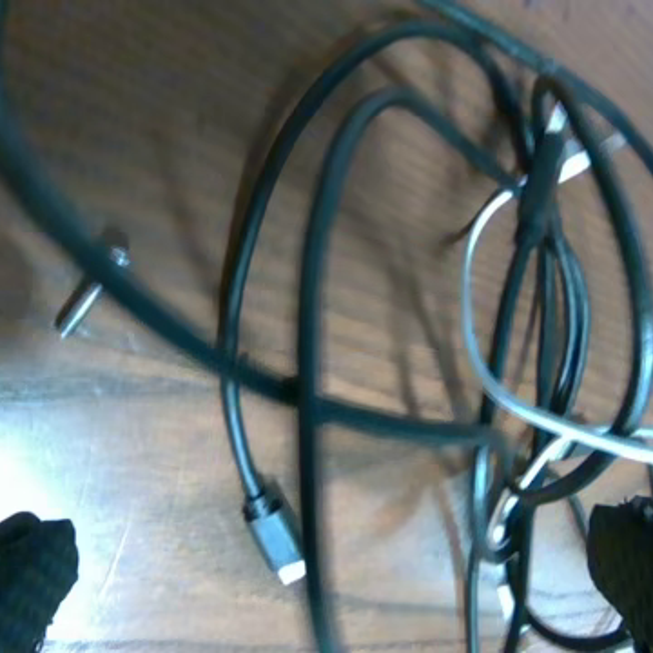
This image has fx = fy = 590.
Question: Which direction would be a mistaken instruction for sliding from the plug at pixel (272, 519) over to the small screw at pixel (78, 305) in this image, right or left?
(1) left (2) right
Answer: (2)

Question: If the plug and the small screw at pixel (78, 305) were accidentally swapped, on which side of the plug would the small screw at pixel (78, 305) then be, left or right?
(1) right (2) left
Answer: (1)

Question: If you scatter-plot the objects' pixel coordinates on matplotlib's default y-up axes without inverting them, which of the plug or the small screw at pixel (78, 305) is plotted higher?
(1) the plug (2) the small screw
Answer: (1)

